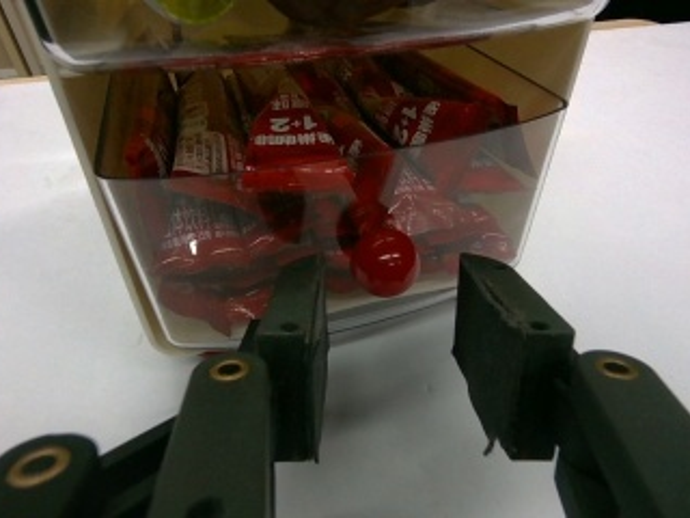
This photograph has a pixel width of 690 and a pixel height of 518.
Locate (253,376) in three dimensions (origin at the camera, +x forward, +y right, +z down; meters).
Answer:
(0.066, -0.013, 0.016)

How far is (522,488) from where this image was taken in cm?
12.8

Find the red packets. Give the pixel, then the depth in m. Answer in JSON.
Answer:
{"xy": [311, 141], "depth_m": 0.116}

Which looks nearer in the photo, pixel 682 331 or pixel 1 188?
pixel 682 331

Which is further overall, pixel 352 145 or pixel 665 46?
pixel 665 46

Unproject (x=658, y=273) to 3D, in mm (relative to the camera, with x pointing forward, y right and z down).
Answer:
(193, 132, 6)

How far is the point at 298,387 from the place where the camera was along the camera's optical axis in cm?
7.3

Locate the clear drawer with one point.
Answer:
(330, 182)

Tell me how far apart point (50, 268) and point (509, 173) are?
0.616 feet

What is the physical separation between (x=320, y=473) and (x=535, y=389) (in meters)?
0.081

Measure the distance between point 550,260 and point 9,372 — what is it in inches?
8.29

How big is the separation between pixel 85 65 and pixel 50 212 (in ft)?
0.578

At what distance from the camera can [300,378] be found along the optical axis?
73 millimetres

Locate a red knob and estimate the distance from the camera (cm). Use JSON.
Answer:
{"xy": [384, 260], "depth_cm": 9.3}

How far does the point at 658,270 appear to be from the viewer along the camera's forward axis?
0.194m

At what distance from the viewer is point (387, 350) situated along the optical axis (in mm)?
165

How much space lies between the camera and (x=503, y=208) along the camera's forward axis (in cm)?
14.0

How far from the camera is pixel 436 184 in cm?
12.9

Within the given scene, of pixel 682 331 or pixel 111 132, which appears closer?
pixel 111 132

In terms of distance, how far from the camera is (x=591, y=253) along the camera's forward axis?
0.666 feet
